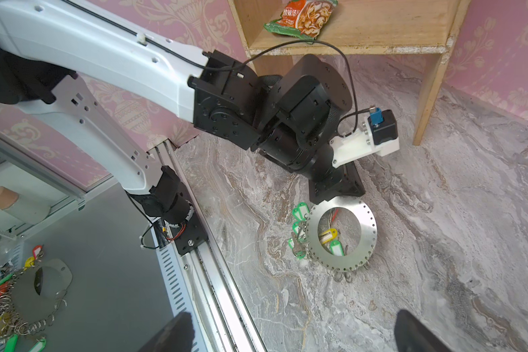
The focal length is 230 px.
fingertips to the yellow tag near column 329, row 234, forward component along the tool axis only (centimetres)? Around 31.6cm forward.
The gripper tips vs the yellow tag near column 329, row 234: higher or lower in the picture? In the picture, the gripper tips appear lower than the yellow tag near column 329, row 234.
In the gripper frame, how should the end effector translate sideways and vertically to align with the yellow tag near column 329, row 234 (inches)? Move the gripper 3.3in to the right and 7.3in down.
